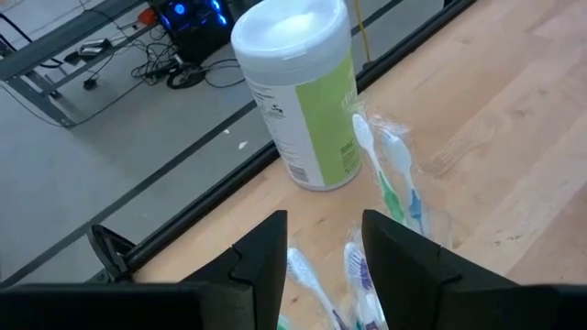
Prompt: Should the hand be moved left or right to match up with the white lid?
A: left
B: right
Response: A

Prompt: How far is the white lid from me, looking through this camera?
A: 24.2cm
B: 50.8cm
Response: A

Prompt: The white lid - up or down from the gripper axis in the wrist image?
A: up
B: down
Response: A

